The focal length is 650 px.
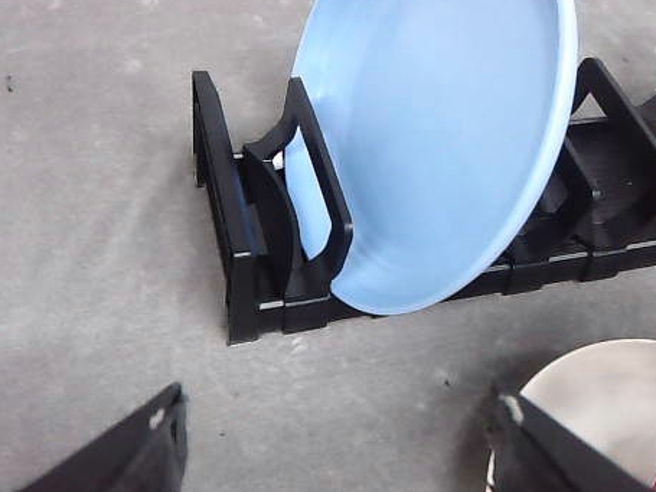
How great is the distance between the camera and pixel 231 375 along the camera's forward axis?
33.2 centimetres

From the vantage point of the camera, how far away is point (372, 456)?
0.318 meters

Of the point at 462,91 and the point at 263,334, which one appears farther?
the point at 263,334

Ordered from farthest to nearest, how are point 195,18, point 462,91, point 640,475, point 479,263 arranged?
point 195,18 > point 640,475 > point 462,91 > point 479,263

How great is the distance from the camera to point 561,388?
1.094ft

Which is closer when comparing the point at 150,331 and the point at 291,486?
the point at 291,486

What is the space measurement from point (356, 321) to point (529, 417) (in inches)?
9.98

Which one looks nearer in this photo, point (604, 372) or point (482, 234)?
point (482, 234)

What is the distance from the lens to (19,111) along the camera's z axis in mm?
414

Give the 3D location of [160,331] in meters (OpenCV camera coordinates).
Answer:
(-0.086, 0.044, 0.340)

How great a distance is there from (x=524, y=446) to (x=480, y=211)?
0.186 metres

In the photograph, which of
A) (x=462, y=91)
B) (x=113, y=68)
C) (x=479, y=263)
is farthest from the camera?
(x=113, y=68)

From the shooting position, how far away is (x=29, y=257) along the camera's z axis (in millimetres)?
355

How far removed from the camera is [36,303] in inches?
13.36

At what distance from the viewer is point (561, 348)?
1.210 feet

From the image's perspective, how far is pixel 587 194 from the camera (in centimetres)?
33.4

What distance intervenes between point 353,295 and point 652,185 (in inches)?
7.08

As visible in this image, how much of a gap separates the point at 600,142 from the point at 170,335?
0.306 meters

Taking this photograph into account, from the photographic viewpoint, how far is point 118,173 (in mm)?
397

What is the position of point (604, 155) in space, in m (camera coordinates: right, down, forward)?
(0.184, -0.061, 0.435)

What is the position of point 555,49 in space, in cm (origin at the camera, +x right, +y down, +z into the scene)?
(8.4, -7.2, 24.1)

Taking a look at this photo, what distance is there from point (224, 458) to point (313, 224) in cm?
13.2

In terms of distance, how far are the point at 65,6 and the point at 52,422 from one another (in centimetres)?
31.4
